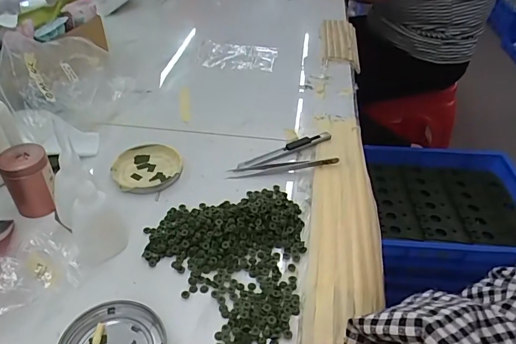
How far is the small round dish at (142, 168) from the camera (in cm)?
47.2
